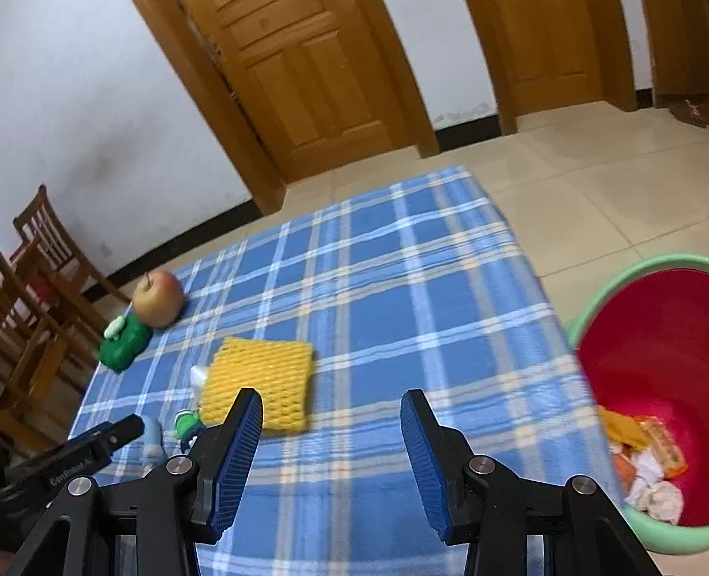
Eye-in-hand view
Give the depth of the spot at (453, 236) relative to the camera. roughly 319 mm
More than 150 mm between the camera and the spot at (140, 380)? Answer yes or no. yes
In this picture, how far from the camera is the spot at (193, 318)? roughly 388 mm
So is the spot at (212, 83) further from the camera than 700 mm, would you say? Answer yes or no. yes
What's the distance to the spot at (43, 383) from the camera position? roughly 877 mm
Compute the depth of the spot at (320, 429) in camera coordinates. roughly 227 mm
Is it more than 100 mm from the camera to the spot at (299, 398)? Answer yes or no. yes
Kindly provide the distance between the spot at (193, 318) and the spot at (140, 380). roughly 100 mm
